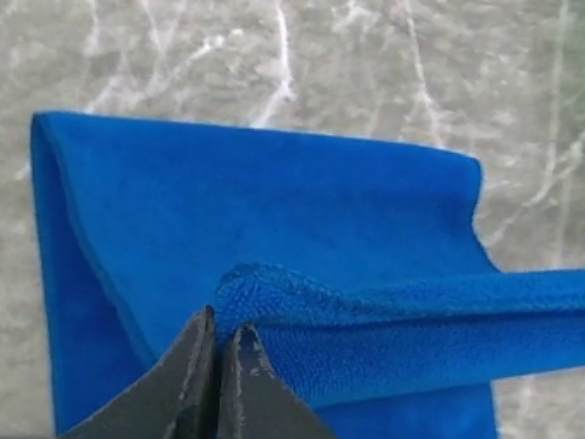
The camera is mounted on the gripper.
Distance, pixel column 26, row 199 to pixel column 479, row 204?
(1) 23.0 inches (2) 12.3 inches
2
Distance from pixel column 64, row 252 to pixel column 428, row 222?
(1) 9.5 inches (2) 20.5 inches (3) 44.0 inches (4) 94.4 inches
1
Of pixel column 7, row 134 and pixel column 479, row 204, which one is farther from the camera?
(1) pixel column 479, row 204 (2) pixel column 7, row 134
1
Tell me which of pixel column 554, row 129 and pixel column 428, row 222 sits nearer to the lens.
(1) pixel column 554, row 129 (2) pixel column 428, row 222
2
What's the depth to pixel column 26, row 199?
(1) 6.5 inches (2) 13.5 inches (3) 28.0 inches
2
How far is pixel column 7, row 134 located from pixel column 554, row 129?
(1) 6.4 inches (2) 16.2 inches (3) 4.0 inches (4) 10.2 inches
2
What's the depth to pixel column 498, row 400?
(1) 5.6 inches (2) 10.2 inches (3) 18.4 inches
3
